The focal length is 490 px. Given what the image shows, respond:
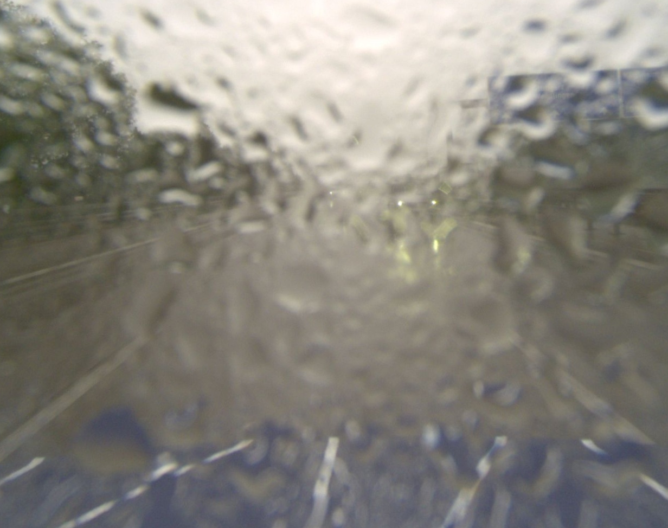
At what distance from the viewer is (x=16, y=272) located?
11.0m

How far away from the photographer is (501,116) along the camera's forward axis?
119 feet

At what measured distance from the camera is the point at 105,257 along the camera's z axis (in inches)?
505

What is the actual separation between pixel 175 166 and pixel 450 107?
120ft

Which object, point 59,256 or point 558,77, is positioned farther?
point 558,77

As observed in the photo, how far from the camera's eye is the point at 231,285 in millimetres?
8737

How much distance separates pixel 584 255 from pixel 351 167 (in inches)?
214

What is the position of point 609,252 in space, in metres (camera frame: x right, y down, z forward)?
(6.18, -0.31, 11.08)

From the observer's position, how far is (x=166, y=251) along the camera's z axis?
13.6m

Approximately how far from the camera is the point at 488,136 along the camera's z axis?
37.2 metres

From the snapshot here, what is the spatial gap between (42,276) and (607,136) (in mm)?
83708

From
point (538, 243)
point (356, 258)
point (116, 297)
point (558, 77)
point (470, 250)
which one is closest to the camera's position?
point (116, 297)

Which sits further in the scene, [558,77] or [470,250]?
[558,77]

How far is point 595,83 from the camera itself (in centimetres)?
3576

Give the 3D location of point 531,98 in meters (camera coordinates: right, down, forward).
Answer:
(15.04, -12.65, 36.05)

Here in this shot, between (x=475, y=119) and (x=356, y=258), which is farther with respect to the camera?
(x=475, y=119)

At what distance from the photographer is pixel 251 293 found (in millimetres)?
7904

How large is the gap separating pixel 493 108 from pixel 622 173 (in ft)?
83.0

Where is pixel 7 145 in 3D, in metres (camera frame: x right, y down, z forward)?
(-20.07, -7.39, 29.68)

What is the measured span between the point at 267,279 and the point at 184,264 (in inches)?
138

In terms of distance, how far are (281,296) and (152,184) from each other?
54.9 meters

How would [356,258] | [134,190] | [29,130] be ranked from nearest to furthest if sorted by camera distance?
[356,258] → [29,130] → [134,190]

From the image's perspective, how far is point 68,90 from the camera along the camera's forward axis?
3086 cm
